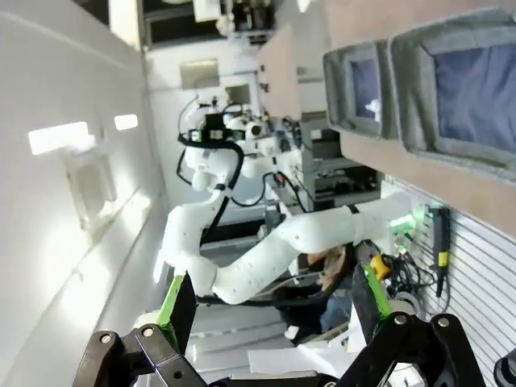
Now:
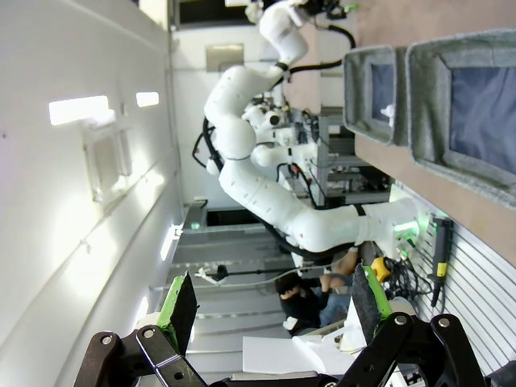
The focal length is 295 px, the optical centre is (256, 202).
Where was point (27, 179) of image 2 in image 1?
[13, 211]
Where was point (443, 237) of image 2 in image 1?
[441, 226]
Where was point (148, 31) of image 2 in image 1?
[122, 54]
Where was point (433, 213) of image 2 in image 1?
[427, 204]
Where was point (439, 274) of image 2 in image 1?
[440, 264]
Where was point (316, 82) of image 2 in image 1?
[294, 89]
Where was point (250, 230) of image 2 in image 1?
[241, 244]
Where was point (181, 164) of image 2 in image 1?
[165, 185]
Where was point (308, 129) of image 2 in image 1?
[290, 136]
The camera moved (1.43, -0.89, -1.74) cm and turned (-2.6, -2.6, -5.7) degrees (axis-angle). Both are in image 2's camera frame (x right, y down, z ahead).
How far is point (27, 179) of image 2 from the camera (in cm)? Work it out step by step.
Same point in image 1: (13, 211)
Lens distortion: too large to triangulate
Depth by eye ≈ 147.5 cm
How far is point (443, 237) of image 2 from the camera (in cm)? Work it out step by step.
Same point in image 1: (441, 226)
Lens distortion: too large to triangulate
Depth by eye ≈ 65.8 cm
